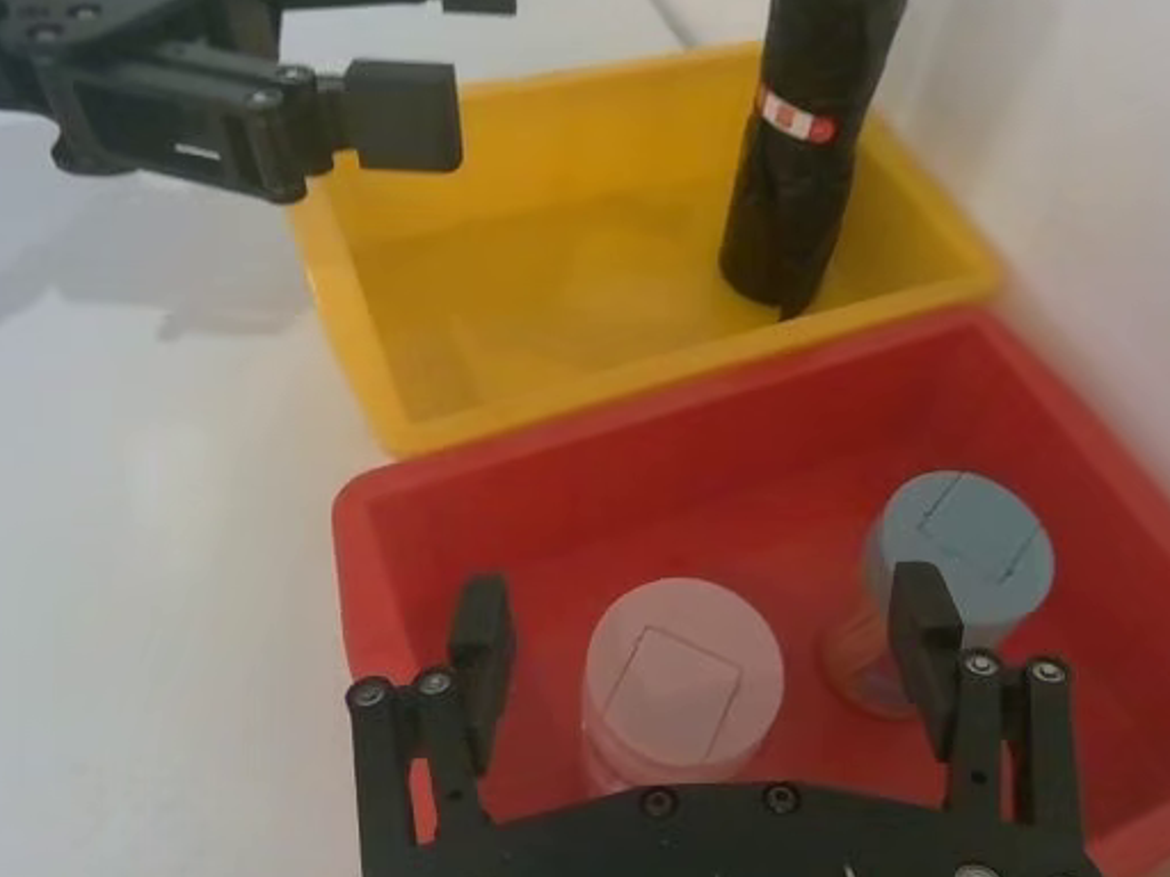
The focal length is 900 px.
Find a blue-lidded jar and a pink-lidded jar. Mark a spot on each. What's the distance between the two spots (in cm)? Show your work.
Blue-lidded jar: at (956, 551), depth ≈ 24.6 cm
Pink-lidded jar: at (682, 681), depth ≈ 21.7 cm
Gap across the image ≈ 8.1 cm
Depth gap = 24.6 - 21.7 = 2.9 cm
Total distance = √(gap across the image² + depth gap²) = √(8.1² + 2.9²) = 8.6 cm
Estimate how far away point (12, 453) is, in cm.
33.0
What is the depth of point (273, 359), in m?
0.362
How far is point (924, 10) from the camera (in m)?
0.358
